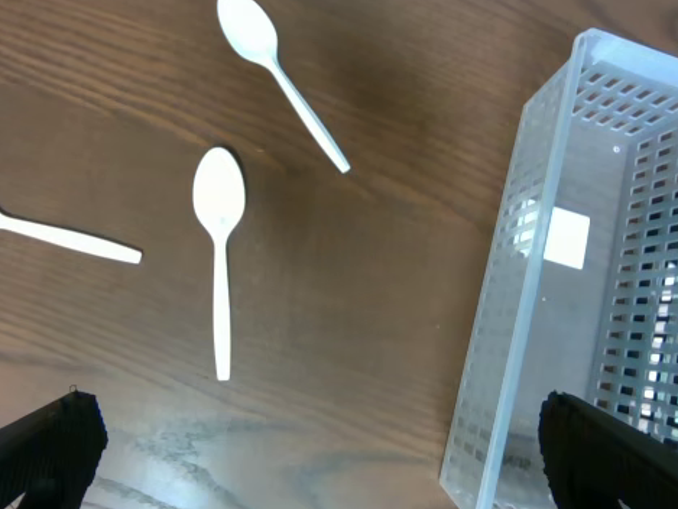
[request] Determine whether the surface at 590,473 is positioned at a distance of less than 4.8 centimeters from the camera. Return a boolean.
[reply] False
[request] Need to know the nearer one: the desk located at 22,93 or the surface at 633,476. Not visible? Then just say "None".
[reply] The surface at 633,476.
